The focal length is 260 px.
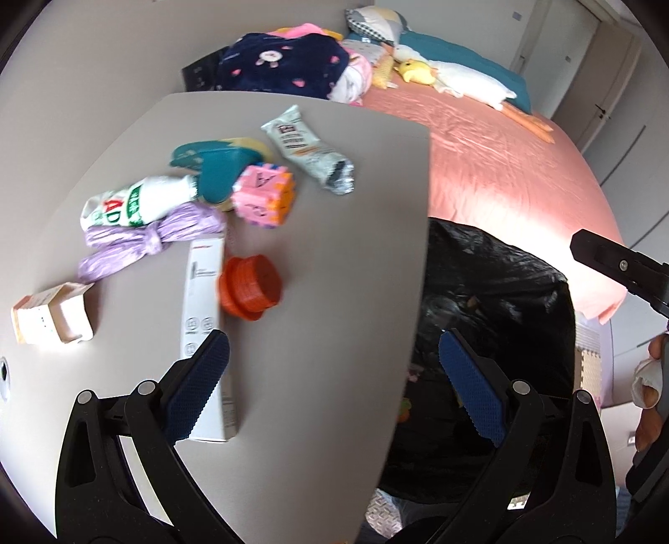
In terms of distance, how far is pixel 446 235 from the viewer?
1.185 ft

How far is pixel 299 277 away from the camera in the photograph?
199 millimetres

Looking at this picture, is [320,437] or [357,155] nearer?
[320,437]

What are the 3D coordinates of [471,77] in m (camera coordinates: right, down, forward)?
(0.759, -1.056, 1.002)

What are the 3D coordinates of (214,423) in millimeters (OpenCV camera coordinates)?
(-75, 97, 126)

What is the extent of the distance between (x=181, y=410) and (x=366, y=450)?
13.4 cm

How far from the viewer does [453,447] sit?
0.36 m

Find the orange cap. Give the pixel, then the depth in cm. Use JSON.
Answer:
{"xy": [251, 287], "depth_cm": 14.9}

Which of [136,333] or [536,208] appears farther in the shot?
[536,208]

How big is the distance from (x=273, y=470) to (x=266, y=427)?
0.03 m

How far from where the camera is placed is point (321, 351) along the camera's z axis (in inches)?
6.88

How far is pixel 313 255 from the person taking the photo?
0.21 m

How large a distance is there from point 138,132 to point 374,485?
0.53 metres

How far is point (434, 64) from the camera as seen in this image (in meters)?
1.05

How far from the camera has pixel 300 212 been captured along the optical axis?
0.23 metres

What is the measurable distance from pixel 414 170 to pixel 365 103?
0.78 m

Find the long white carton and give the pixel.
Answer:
[202,333]

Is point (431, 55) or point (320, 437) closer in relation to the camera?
point (320, 437)

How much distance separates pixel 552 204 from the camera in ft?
2.46

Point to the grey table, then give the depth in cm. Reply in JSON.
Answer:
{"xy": [335, 251], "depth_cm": 21.2}
